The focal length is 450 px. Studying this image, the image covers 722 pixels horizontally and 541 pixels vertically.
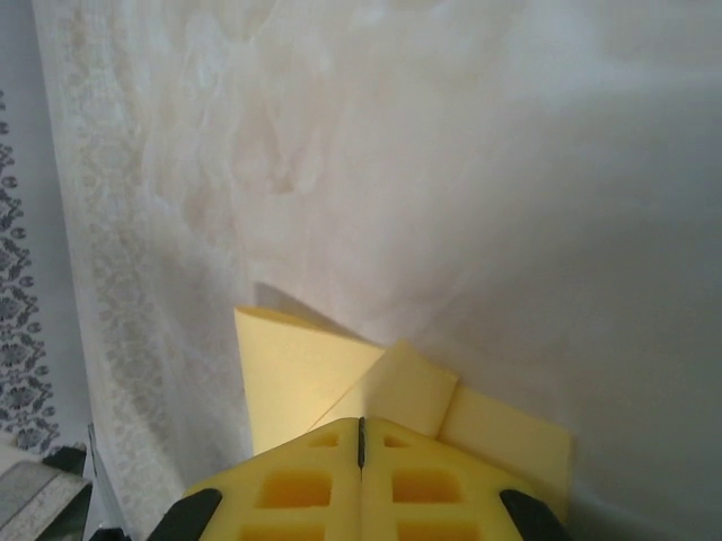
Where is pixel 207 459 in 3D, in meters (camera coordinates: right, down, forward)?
(-0.071, 0.084, 0.202)

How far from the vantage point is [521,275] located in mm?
66

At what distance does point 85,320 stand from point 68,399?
193mm

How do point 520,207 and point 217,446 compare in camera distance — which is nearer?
point 520,207

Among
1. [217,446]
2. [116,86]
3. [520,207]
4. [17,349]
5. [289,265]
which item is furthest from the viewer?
[17,349]

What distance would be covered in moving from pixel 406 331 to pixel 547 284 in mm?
31

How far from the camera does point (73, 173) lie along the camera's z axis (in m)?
0.39

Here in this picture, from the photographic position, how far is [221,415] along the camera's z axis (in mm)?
177

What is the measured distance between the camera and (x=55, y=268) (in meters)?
0.55

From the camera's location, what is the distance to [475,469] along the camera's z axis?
69 mm

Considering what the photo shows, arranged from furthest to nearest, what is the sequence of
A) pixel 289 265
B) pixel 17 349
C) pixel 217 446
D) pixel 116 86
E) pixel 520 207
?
1. pixel 17 349
2. pixel 116 86
3. pixel 217 446
4. pixel 289 265
5. pixel 520 207

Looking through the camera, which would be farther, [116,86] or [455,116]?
[116,86]

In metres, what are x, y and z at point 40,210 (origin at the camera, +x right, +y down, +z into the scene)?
(-0.384, -0.078, 0.525)

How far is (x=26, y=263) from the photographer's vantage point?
20.80 inches

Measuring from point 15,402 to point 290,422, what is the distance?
0.60m

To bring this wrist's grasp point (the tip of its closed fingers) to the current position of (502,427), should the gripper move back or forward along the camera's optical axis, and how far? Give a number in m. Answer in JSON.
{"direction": "back", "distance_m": 0.022}

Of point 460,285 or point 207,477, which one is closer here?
point 460,285

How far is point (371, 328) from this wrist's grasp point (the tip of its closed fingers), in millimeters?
24

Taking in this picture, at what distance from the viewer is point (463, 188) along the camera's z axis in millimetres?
72

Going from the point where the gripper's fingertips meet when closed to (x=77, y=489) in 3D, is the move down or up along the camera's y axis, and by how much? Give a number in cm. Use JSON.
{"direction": "down", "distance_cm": 3.3}

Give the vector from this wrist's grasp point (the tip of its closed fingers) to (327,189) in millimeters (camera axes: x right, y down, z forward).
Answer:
(-8, -55, 7)

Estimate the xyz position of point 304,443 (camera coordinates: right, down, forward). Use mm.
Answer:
(-10, 30, 78)

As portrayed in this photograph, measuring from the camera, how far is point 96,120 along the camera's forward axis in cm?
28.3

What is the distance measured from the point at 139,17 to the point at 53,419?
58.4 centimetres

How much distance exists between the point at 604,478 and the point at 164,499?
30.5cm

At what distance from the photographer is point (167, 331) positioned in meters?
0.22

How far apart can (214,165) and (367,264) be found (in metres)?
0.08
